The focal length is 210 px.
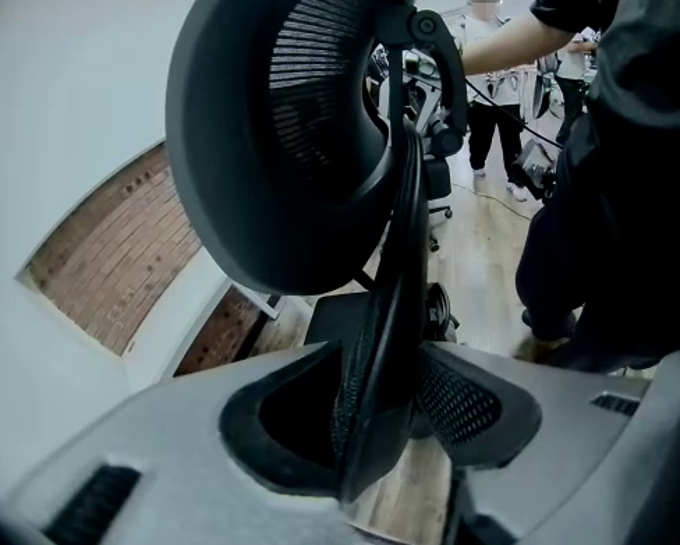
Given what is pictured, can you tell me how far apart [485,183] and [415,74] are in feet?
6.131

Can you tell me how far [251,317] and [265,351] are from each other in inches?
11.26

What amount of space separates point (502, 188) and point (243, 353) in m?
2.533

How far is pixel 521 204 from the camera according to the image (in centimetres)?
120.9

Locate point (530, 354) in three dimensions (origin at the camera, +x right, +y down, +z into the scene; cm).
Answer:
(85.4, 42.7, 72.8)

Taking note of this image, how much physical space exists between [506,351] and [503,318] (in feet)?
0.591

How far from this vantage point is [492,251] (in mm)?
1138

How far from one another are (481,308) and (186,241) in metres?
1.824

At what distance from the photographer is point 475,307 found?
1.011 m

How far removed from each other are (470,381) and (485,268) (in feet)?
4.375

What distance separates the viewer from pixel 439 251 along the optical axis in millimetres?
1354

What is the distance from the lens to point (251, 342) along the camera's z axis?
5.337 feet

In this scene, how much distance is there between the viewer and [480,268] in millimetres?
1124

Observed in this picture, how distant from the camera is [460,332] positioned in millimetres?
985

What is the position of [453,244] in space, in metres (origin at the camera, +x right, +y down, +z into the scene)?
(0.795, -0.182, 1.330)

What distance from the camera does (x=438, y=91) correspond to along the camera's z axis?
0.229m

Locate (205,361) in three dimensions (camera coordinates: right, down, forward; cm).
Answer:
(-92.8, 62.4, 135.2)

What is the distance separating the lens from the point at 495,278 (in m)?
1.033
